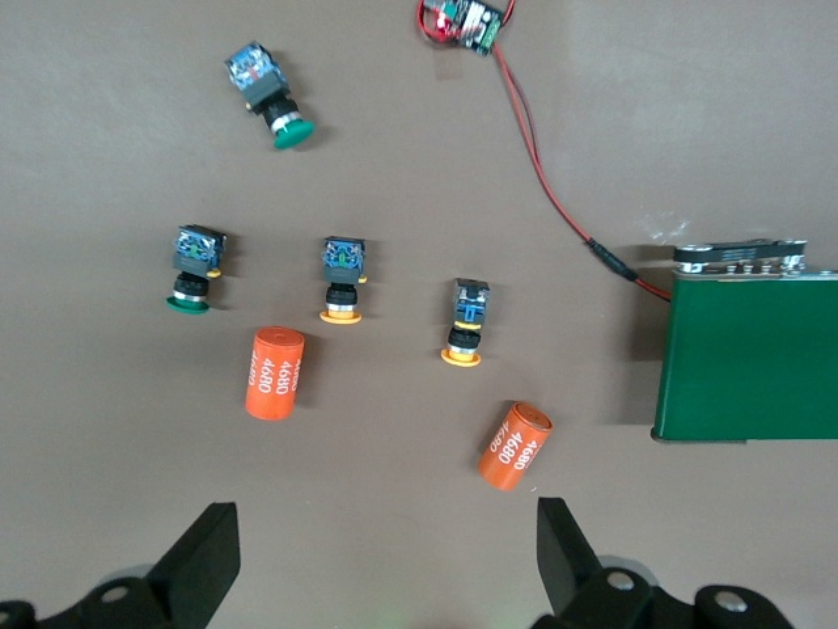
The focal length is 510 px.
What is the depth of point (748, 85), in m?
0.43
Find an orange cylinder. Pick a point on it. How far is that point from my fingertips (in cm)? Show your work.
Where the fingertips would meet: pixel (391, 512), depth ≈ 16.4 cm
Orange cylinder: pixel (278, 346), depth ≈ 46.9 cm
Ahead = object depth - fingertip depth = 46.9 - 16.4 = 30.5 cm
Right of the fingertips ≈ -12.4 cm
Down from the fingertips ≈ -3.8 cm
Distance = sqrt(ahead^2 + right^2 + down^2) = sqrt(30.5^2 + (-12.4)^2 + (-3.8)^2) = 33.1 cm
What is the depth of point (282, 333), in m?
0.49
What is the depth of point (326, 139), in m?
0.45
